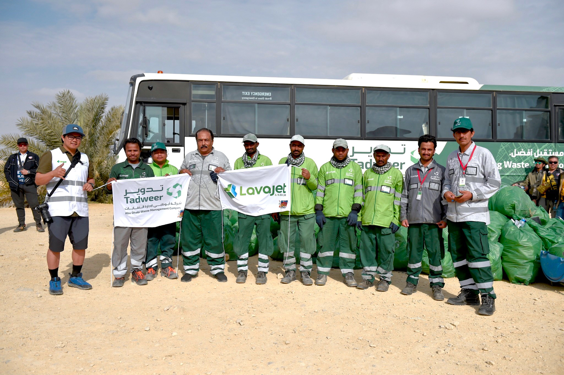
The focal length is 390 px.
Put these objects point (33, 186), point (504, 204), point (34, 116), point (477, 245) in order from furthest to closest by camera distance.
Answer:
point (34, 116) > point (33, 186) > point (504, 204) > point (477, 245)

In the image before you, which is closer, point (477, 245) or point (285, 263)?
point (477, 245)

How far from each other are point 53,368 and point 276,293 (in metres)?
2.80

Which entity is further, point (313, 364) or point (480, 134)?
point (480, 134)

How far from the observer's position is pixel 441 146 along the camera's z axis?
10516 mm

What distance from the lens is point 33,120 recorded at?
16.7m

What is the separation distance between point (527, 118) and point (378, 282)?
7857 mm

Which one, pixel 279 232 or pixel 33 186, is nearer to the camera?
pixel 279 232

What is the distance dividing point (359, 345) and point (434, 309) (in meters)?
1.60

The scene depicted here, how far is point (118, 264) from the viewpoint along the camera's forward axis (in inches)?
223

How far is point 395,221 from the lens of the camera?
5602 millimetres

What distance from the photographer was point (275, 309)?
4.82 meters

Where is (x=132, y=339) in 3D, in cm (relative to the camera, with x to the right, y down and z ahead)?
(-148, 150, 391)

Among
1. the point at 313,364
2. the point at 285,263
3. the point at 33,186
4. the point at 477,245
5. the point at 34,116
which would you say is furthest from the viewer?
the point at 34,116

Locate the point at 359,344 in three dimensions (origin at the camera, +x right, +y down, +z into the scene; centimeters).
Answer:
(75, 154, 385)

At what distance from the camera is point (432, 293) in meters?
5.58

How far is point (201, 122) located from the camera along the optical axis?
9.72 metres

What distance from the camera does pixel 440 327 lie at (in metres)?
4.30

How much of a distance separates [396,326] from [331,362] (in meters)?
1.19

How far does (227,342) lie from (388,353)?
5.02ft

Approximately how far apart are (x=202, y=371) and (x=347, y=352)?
134 cm

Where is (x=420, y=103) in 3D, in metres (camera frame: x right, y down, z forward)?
(3.69, -2.22, 10.49)

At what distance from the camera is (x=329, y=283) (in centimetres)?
594
